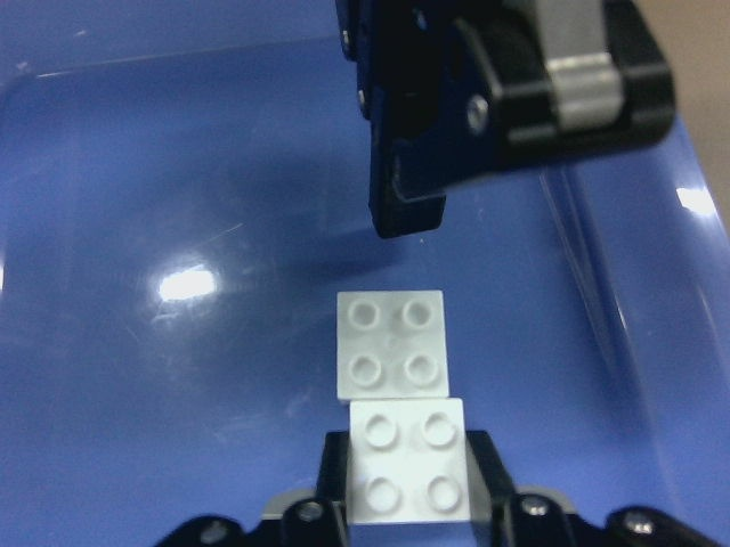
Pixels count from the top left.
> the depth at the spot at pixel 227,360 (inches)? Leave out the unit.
6.9
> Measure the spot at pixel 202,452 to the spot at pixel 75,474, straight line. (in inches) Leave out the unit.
1.6
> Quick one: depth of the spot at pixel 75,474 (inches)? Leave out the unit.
6.4
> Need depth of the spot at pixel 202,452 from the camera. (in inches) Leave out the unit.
6.5
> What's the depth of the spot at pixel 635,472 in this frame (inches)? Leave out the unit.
6.4
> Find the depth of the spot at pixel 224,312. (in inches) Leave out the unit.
7.1
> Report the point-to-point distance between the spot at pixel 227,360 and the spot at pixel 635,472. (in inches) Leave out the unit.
5.2
